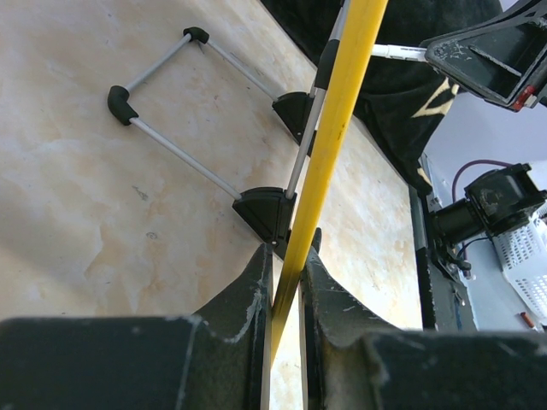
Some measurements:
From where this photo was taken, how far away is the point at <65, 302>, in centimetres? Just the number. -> 15.1
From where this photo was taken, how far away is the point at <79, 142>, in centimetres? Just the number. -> 19.2
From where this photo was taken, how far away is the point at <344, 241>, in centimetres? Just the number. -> 35.8
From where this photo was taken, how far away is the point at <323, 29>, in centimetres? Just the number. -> 53.7
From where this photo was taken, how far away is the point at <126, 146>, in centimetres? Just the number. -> 21.4
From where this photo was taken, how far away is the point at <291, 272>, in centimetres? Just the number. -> 11.6
